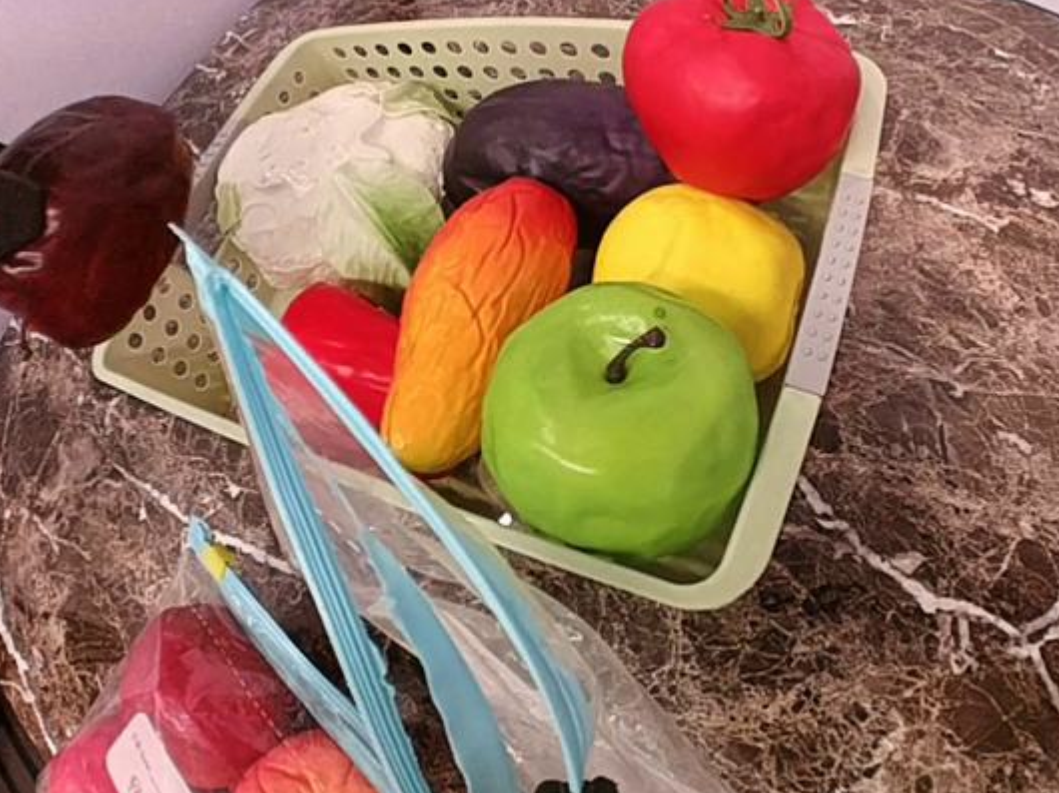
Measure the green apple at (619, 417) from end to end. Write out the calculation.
Actual span ≈ 7.1 cm
Endpoints: (489, 391), (755, 444)
Span in the image = √((755 - 489)² + (444 - 391)²) = 271 px
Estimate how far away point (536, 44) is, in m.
0.263
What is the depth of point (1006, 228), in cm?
25.9
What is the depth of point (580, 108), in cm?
23.9
